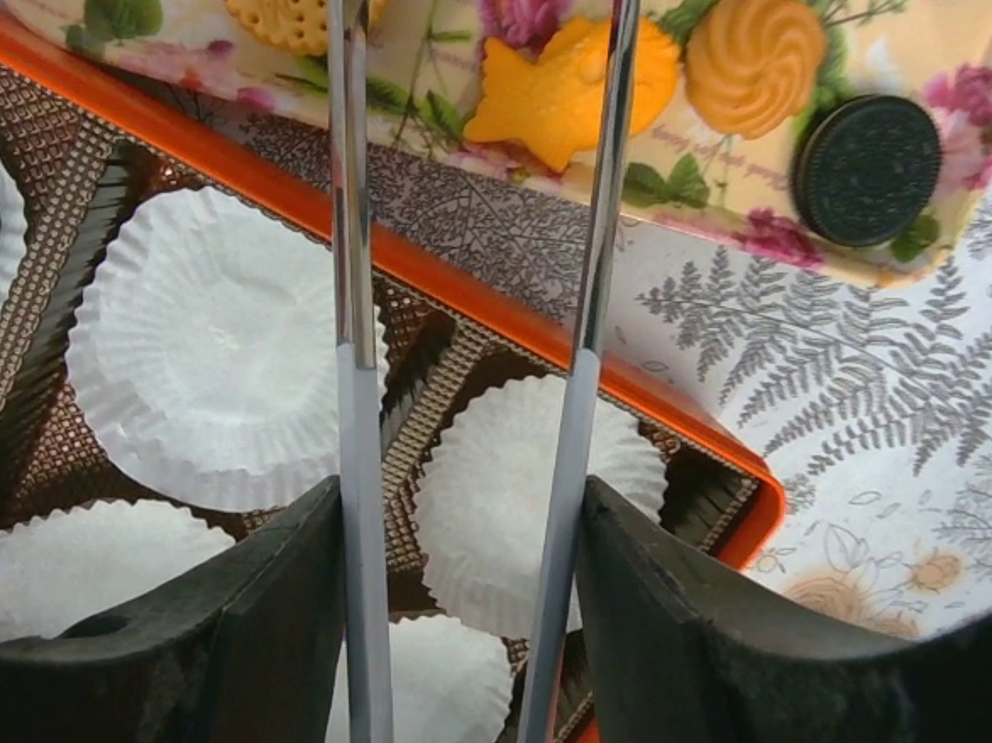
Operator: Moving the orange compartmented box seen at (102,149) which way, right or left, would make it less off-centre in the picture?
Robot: right
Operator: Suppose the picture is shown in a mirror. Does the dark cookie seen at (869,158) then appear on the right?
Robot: no
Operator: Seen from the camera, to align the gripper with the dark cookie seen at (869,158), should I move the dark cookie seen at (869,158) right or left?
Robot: left
